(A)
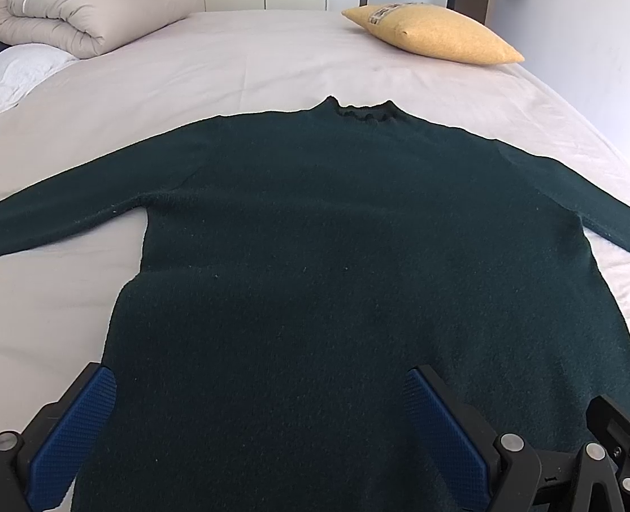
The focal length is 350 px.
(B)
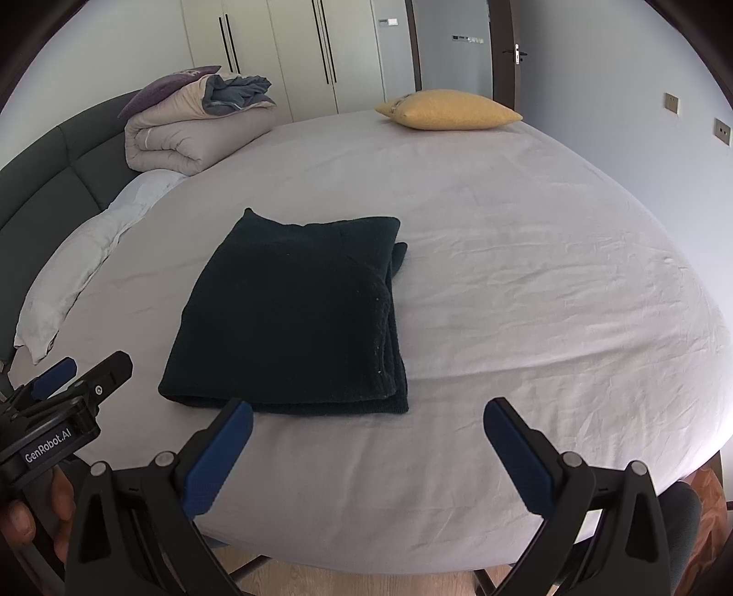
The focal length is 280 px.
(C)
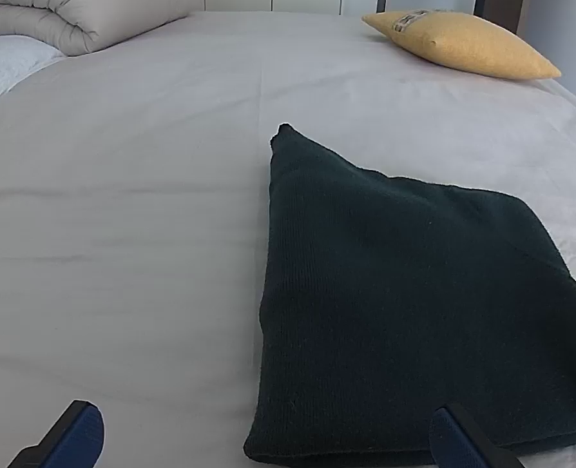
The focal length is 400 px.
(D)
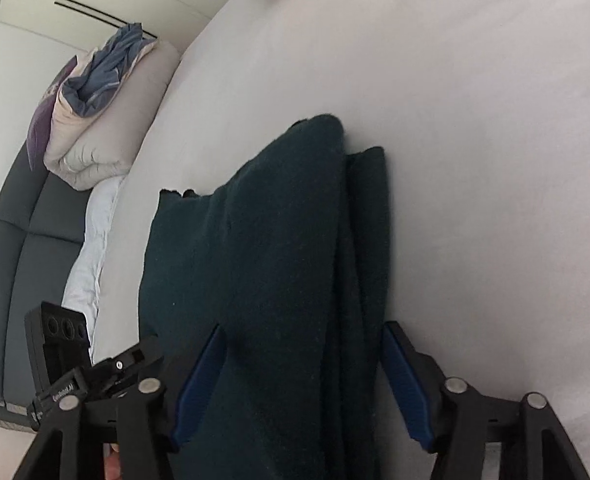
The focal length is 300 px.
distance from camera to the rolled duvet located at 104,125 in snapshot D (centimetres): 88.9
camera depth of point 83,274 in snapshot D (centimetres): 92.7
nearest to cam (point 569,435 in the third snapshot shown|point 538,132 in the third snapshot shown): point 569,435 in the third snapshot shown
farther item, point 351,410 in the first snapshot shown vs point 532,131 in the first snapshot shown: point 532,131 in the first snapshot shown
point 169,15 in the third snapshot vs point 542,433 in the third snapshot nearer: point 542,433 in the third snapshot
